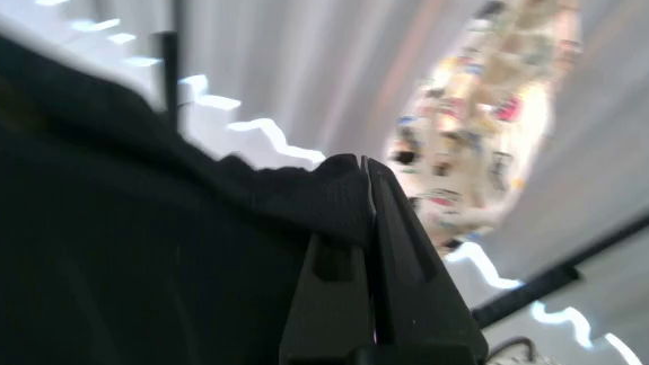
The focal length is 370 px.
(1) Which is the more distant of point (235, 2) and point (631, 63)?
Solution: It's point (235, 2).
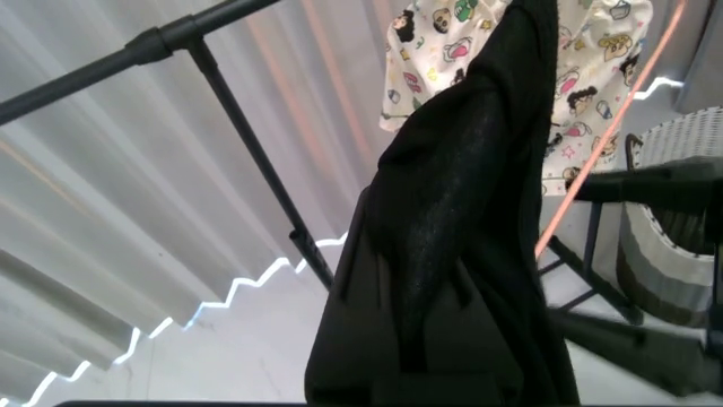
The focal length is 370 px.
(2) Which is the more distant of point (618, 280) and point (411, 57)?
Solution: It's point (618, 280).
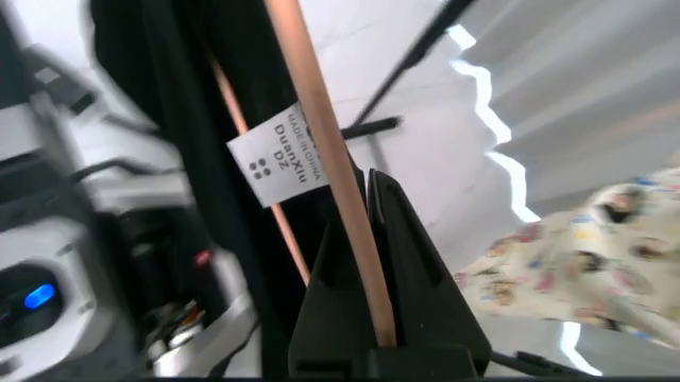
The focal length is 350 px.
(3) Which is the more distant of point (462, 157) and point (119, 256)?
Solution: It's point (462, 157).
